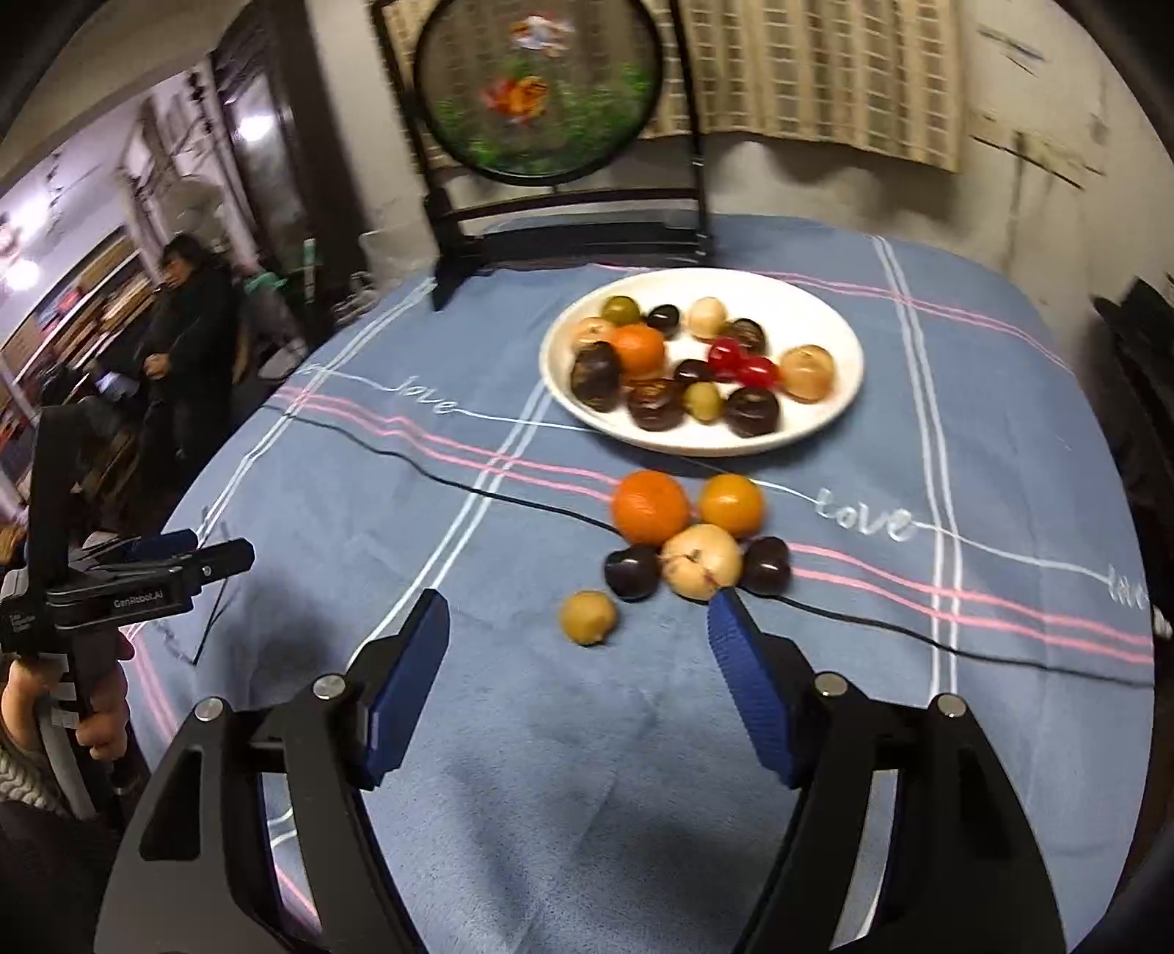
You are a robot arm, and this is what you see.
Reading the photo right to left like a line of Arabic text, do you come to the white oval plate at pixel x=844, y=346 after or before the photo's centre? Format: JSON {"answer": "before"}
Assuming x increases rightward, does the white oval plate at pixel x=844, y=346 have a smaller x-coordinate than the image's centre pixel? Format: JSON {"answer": "no"}
